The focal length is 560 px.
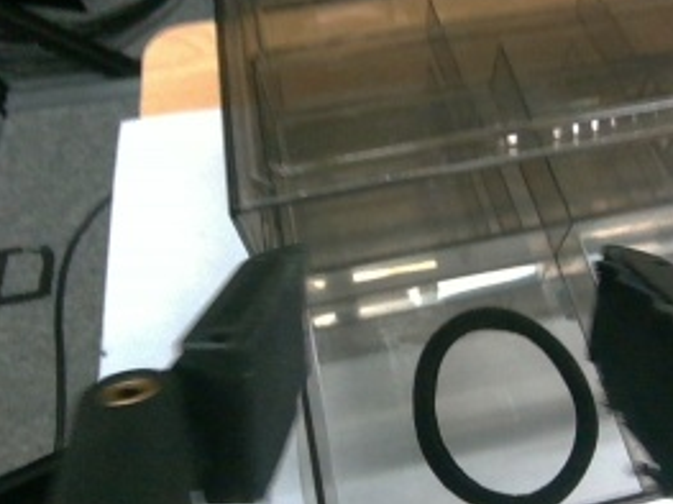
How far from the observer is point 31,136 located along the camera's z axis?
45.75 inches

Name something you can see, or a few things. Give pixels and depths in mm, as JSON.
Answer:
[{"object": "grey floor", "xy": [11, 280], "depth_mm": 1000}]

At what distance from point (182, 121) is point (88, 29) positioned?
1097mm

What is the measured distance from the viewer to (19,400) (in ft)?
2.908

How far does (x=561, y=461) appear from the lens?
7.38 inches

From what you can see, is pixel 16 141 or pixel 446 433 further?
pixel 16 141

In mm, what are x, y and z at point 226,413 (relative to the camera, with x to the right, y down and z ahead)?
(-14, 21, 73)

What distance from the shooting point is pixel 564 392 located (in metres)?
0.200

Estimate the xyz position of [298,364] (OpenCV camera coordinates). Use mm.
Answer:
(-6, 19, 93)

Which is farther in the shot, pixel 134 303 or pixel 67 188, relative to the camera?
pixel 67 188

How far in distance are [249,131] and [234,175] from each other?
0.015 meters

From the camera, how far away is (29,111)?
1.196 m

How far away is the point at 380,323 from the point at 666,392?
146 millimetres

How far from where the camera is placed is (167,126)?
0.288 metres

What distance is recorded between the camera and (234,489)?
75 millimetres

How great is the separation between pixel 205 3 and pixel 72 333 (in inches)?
30.31

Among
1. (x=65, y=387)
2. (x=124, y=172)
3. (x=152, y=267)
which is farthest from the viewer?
(x=65, y=387)

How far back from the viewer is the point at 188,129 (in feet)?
0.942
